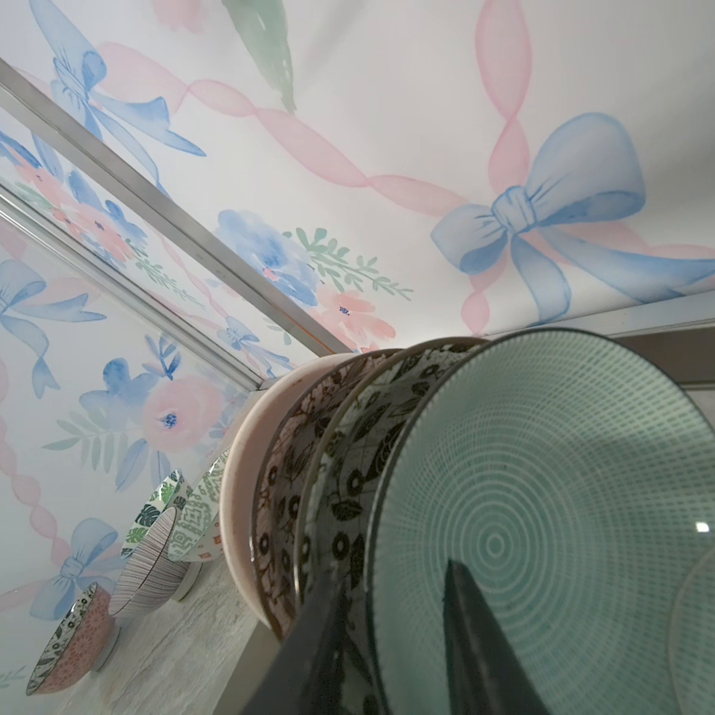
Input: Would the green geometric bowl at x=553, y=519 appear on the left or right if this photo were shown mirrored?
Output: Left.
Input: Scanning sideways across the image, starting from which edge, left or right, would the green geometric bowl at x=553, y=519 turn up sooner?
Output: Right.
